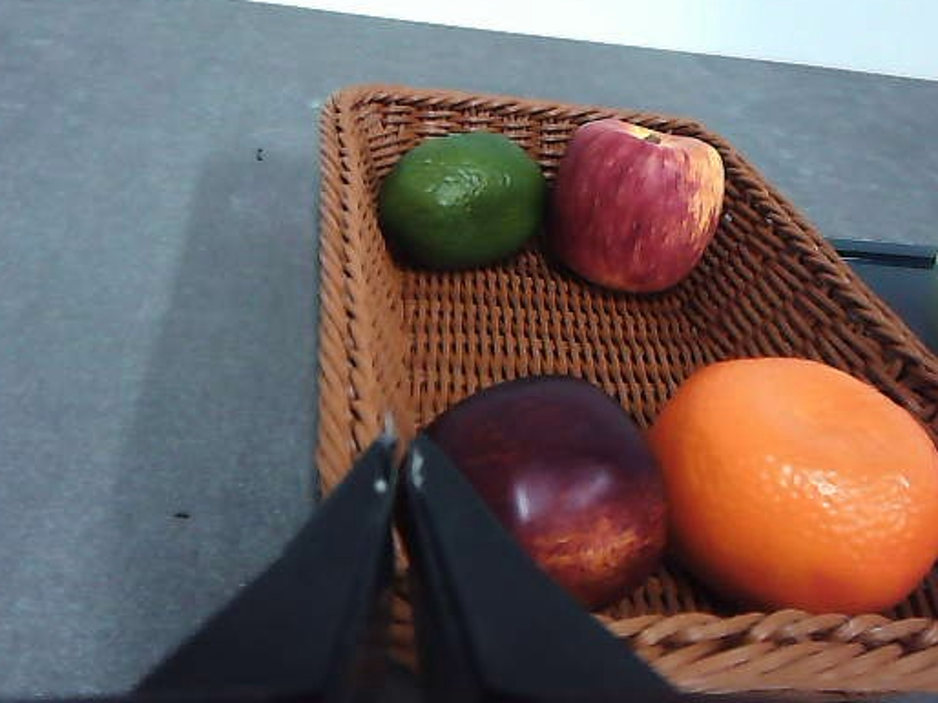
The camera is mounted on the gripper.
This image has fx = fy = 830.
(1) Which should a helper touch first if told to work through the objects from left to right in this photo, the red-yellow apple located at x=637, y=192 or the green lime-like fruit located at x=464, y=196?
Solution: the green lime-like fruit
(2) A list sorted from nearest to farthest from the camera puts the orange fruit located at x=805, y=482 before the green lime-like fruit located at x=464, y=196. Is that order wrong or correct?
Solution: correct
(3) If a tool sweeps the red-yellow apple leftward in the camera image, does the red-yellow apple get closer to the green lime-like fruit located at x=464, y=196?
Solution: yes
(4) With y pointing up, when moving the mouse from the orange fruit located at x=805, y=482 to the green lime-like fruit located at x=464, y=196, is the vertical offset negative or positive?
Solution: positive
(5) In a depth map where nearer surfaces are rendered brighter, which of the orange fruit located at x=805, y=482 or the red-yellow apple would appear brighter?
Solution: the orange fruit
